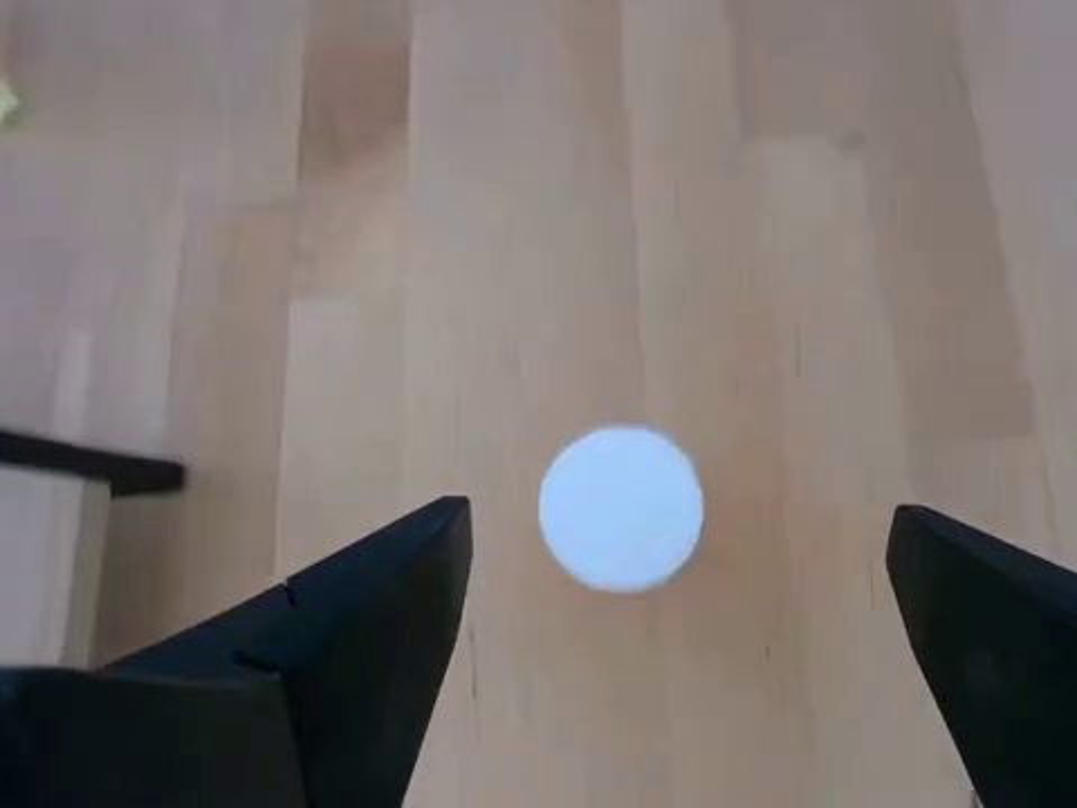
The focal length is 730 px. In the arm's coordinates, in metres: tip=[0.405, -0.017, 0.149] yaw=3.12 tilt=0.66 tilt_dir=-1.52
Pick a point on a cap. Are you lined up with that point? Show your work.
Cap: at (622, 506)
Spot straight below the gripper: (672, 597)
Offset right in the image ≈ -0.014 m
Offset up in the image ≈ 0.021 m
Image right, in the arm's axes = (cos(yaw), sin(yaw)) = (cos(3.12), sin(3.12)) = (-1.000, 0.022)
Image up, in the arm's axes = (-sin(yaw), cos(yaw)) = (-0.022, -1.000)
Move = offset right * image right + offset up * image up = -0.014 * (-1.000, 0.022) + 0.021 * (-0.022, -1.000) = (0.014, -0.021) m
Target = tip + move = (0.405, -0.017) + (0.014, -0.021) = (0.419, -0.038) m
Distance to move = sqrt(0.014^2 + (-0.021)^2) = 0.025 m
Lined up (within 0.02 m)? 0.025 >= 0.02, so no
